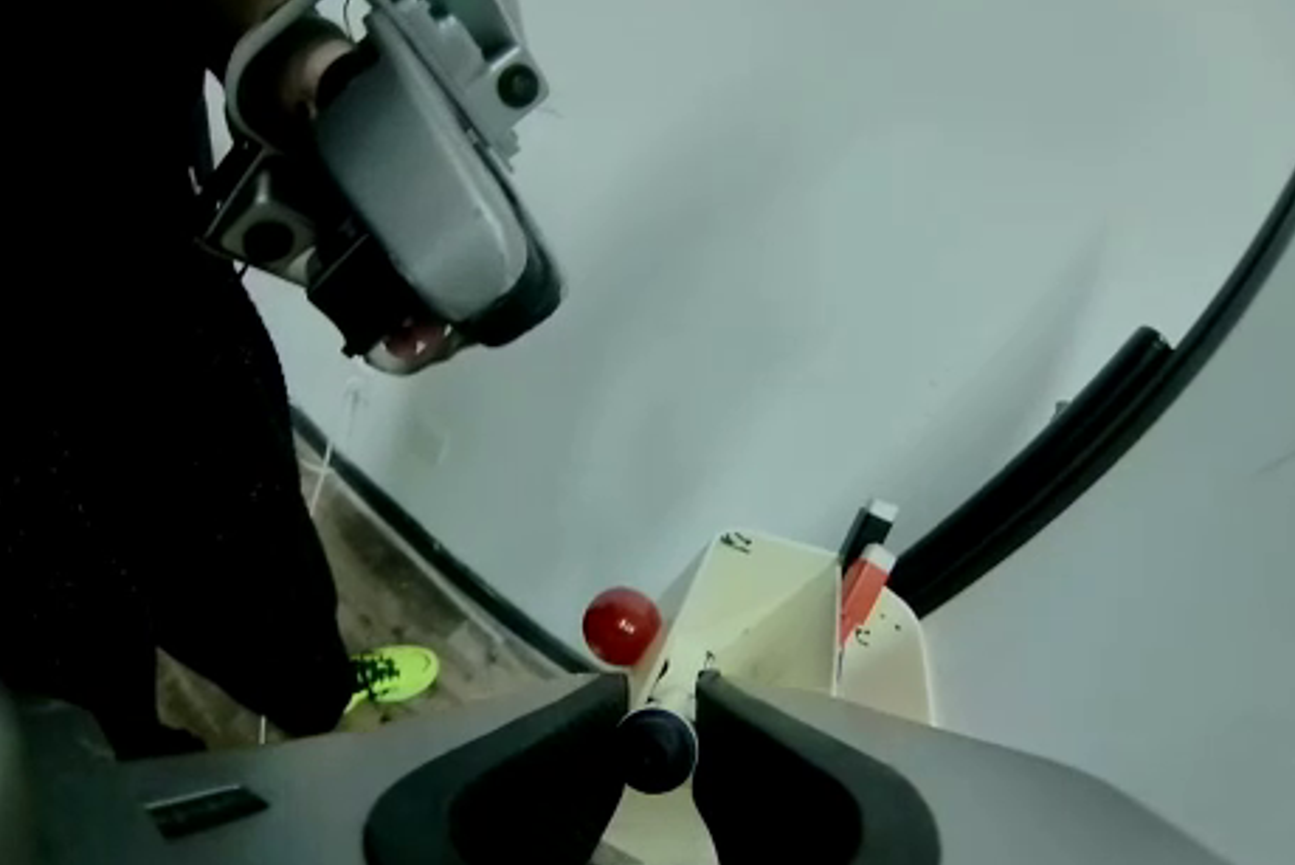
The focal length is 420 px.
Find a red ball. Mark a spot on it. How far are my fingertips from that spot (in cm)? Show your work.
Where the fingertips would meet: pixel (642, 656), depth ~ 10.7 cm
Red ball: pixel (620, 626), depth ~ 14.9 cm
Ahead = object depth - fingertip depth = 14.9 - 10.7 = 4.2 cm
Right of the fingertips ~ -1.0 cm
Down from the fingertips ~ 0.9 cm
Straight-line distance = sqrt(ahead**2 + right**2 + down**2) = sqrt(4.2**2 + (-1.0)**2 + 0.9**2) = 4.4 cm
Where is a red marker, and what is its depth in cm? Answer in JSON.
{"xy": [862, 584], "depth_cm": 15.3}
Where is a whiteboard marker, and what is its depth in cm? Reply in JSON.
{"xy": [657, 753], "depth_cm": 9.1}
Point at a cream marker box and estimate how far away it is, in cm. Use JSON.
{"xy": [761, 610], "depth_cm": 19.8}
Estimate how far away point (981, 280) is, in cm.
44.3
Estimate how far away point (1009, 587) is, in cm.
13.7
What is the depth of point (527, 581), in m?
0.918
